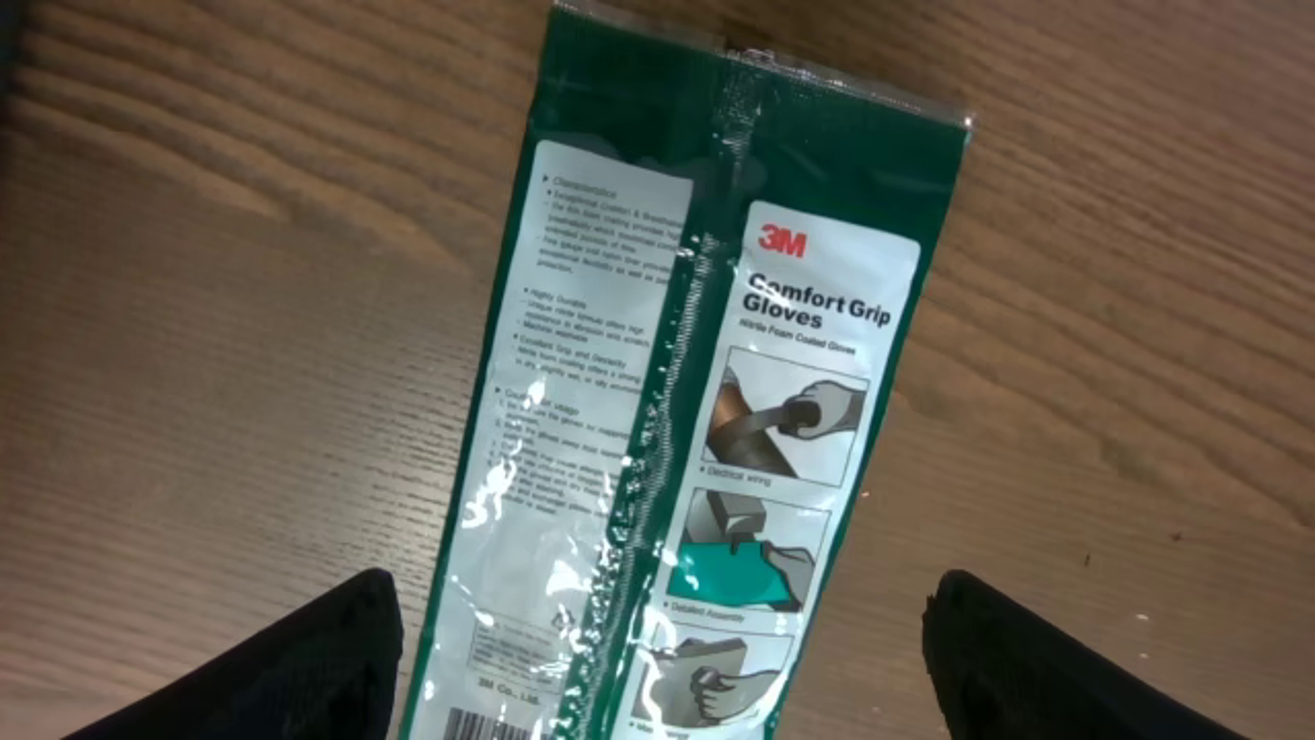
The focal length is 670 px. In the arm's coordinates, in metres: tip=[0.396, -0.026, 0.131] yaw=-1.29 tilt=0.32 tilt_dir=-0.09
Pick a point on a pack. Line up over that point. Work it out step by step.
Pack: at (736, 175)
Going straight down, the gripper lands at: (614, 415)
Error right in the image ≈ 0.040 m
Error up in the image ≈ 0.076 m
Image right, in the arm's axes = (cos(yaw), sin(yaw)) = (cos(-1.29), sin(-1.29)) = (0.277, -0.961)
Image up, in the arm's axes = (-sin(yaw), cos(yaw)) = (0.961, 0.277)
Move = error right × image right + error up × image up = 0.040 × (0.277, -0.961) + 0.076 × (0.961, 0.277) = (0.084, -0.017) m
New position = tip + move = (0.396, -0.026) + (0.084, -0.017) = (0.480, -0.043) m
Distance to move = √(0.084² + (-0.017)²) = 0.086 m
Lined up before the move (within 0.02 m)? 0.086 ≥ 0.02, so no
